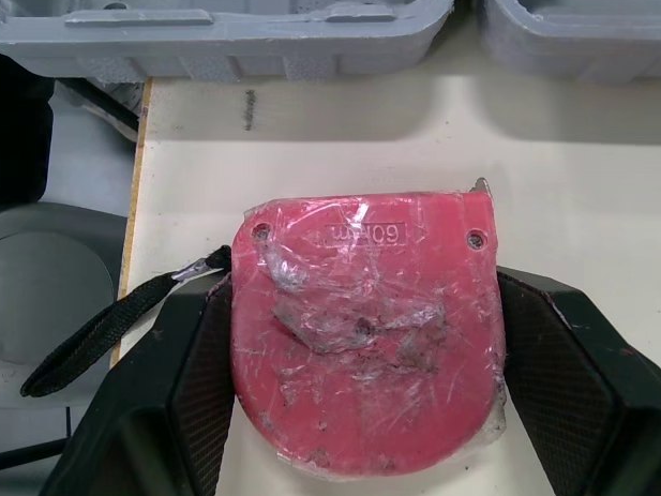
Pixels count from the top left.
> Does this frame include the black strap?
Yes
